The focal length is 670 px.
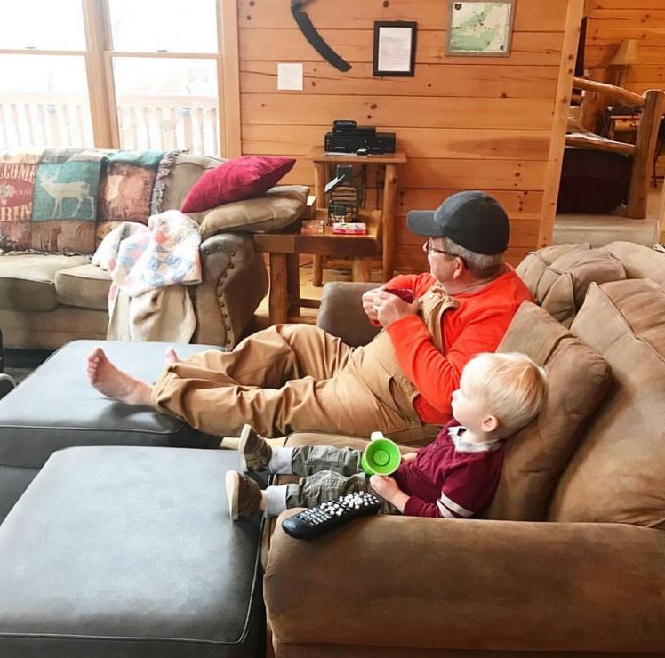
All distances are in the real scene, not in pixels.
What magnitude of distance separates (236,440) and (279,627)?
53.7 inches

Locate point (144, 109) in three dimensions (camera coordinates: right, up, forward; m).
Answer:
(-1.19, 1.39, 4.23)

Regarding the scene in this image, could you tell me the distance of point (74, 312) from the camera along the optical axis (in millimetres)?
2893

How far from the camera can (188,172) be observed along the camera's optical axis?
3.26 metres

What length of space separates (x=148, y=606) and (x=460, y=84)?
3.49 m

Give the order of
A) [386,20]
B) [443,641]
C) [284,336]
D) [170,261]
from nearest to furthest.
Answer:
[443,641] → [284,336] → [170,261] → [386,20]

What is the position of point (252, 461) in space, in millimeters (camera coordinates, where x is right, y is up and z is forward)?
(-180, -300, 1515)

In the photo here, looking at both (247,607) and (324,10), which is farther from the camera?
(324,10)

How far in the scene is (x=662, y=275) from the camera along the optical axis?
155 cm

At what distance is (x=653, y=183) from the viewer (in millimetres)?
7315

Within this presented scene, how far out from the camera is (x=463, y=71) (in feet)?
12.6

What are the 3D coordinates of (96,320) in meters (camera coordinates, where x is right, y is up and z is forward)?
(-1.02, 0.04, 2.90)

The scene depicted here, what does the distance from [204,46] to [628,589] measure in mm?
3906

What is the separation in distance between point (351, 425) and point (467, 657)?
27.9 inches

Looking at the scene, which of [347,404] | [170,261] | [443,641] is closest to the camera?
[443,641]

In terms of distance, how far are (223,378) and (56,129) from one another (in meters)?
3.14

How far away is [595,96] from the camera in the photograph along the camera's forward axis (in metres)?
7.04

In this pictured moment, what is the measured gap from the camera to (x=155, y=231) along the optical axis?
9.29 ft

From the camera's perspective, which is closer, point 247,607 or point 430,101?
point 247,607

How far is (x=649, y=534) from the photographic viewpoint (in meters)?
1.07

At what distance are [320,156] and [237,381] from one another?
6.86 feet

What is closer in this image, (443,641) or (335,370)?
(443,641)

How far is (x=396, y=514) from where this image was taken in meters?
1.34
